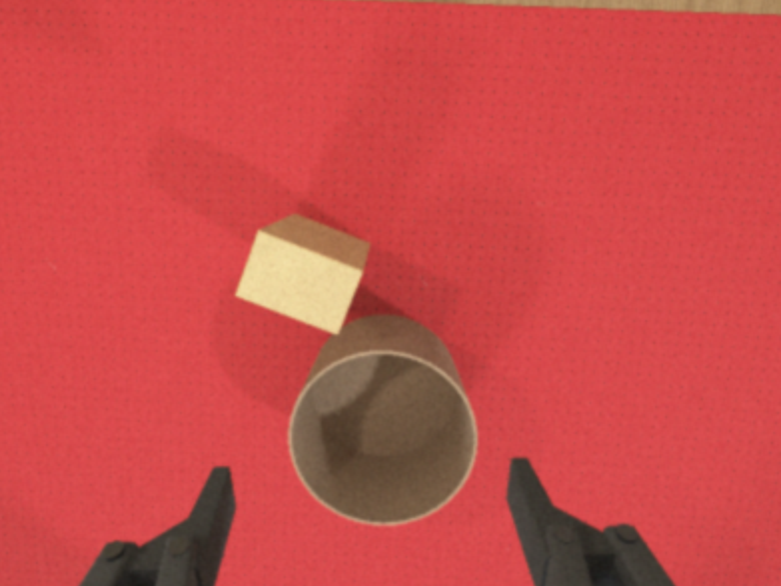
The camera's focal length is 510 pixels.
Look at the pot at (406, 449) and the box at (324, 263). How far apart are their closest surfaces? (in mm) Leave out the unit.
23
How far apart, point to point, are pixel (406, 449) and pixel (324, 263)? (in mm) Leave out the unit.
220
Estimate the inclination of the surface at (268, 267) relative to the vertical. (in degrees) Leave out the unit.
90
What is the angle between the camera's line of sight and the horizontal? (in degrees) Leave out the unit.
76
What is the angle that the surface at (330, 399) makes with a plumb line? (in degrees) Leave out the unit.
90
